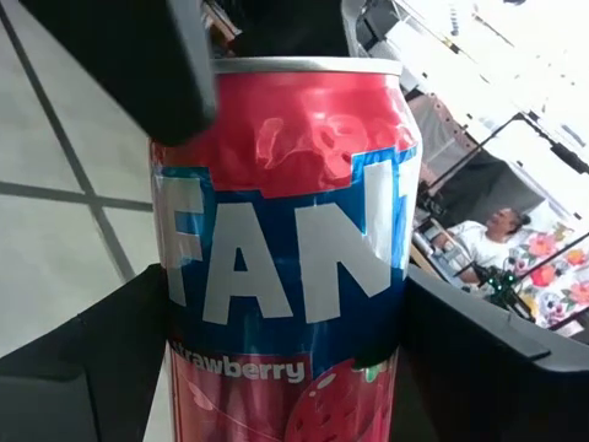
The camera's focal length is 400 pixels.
Operator: How far apart are the jaw tips and the can seen at [285, 190]? (Unit: inches)
Robot: About 1.7 in.
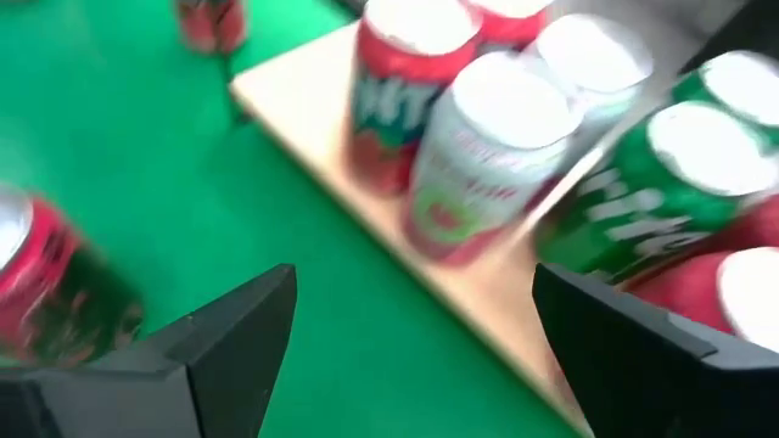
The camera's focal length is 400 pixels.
Operator: How far apart are the jaw tips and the green Sprite can seen at [734, 83]? (Unit: inches)
Robot: About 8.8 in.
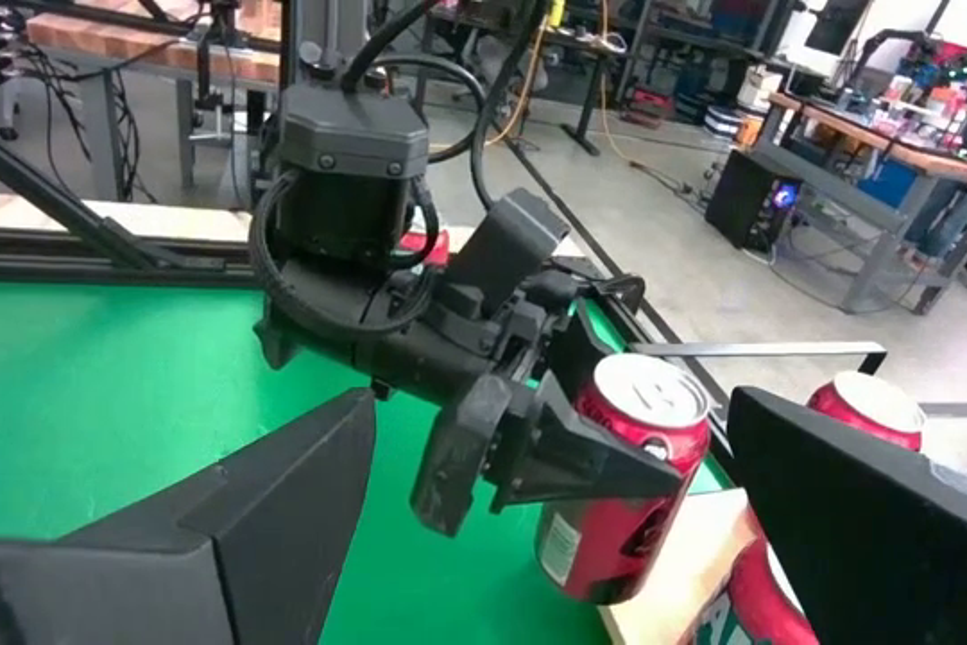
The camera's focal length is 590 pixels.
Operator: How far apart are the jaw tips and the red can seen at [754, 615]? (Unit: inches)
Robot: About 6.8 in.
